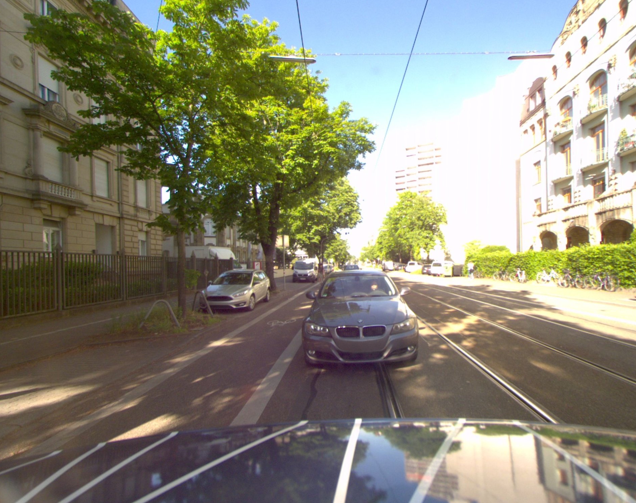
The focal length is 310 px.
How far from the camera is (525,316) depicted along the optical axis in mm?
8306

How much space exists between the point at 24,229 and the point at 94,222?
3.84 metres

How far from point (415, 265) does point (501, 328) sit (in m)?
41.6

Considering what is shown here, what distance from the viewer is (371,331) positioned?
163 inches

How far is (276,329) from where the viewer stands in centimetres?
843

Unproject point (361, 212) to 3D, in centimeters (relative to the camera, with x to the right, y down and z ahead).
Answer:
(666, -545, 4315)

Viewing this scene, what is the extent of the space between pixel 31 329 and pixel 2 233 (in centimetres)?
836

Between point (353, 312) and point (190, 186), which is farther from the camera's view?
point (190, 186)

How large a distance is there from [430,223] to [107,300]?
130ft

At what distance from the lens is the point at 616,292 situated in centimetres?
1129

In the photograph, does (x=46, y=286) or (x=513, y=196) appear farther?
(x=513, y=196)

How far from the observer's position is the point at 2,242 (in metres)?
14.8

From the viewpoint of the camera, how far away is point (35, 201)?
1598 centimetres

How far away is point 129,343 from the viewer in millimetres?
7277

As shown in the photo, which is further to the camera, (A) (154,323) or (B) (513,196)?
(B) (513,196)

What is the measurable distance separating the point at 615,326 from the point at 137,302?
15.8 meters

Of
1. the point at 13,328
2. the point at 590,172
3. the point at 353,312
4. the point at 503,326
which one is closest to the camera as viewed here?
the point at 353,312

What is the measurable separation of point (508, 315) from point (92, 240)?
69.6ft

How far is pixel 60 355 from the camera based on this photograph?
6.64 m

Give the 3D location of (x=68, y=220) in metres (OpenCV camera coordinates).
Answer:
(-12.50, -1.50, 17.86)

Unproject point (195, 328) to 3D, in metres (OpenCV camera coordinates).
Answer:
(-3.06, 2.02, 8.41)

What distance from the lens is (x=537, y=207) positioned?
1044 inches

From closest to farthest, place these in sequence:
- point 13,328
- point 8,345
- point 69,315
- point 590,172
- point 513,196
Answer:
1. point 8,345
2. point 13,328
3. point 69,315
4. point 590,172
5. point 513,196
